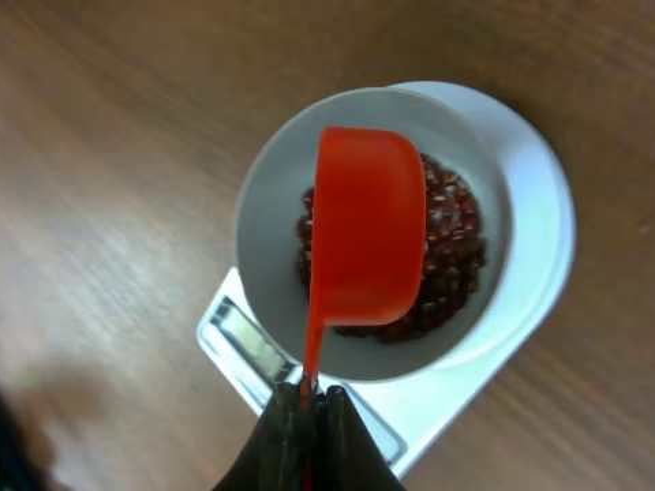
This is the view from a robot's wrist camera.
If I'm looking through this camera, how far away is the spot at (x=381, y=107) (cm)? Leave out the unit. 18.7
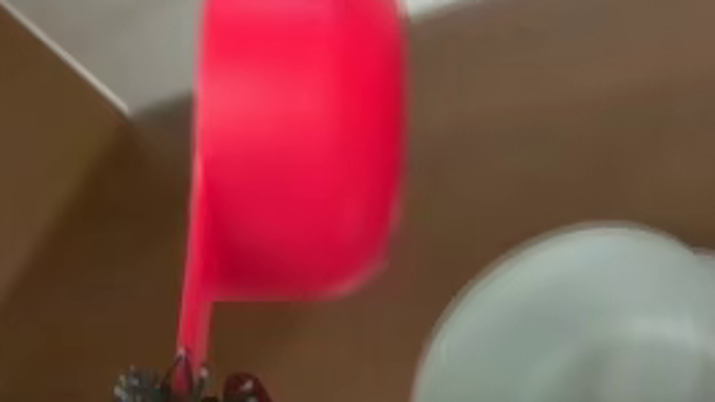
If I'm looking through this camera, how far away is the spot at (x=278, y=262) (cm)? Leave out the unit. 11.4
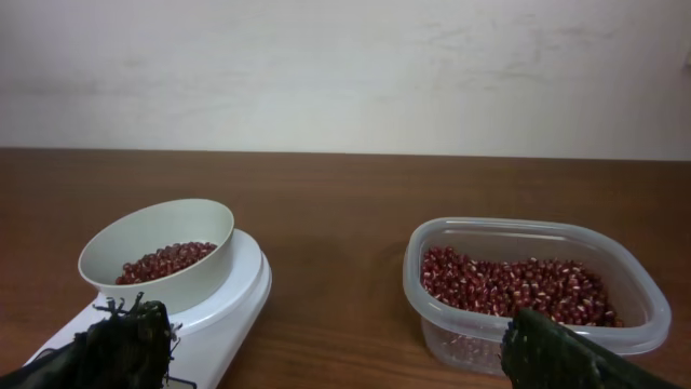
If I'm looking through this camera, how far away is the spot at (x=146, y=341) (cm)? Leave out the unit. 8.4
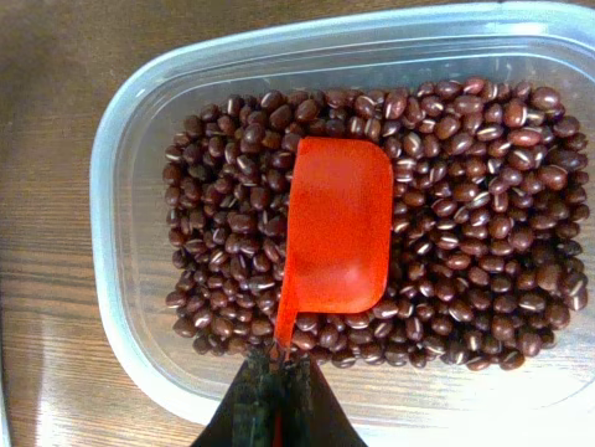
If I'm looking through this camera, how far away is the spot at (x=430, y=375) (cm)? Leave out the unit. 17.9
